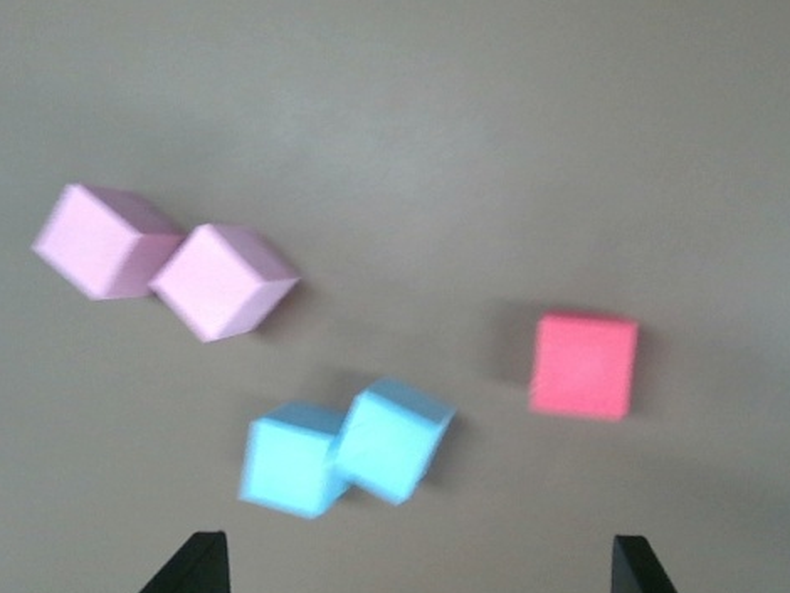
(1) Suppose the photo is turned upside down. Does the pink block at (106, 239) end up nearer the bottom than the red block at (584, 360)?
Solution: Yes
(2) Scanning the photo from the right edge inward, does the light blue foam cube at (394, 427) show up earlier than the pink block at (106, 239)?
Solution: Yes
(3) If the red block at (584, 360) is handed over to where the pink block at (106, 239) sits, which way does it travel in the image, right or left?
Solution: Left
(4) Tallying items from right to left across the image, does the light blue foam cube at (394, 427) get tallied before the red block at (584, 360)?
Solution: No
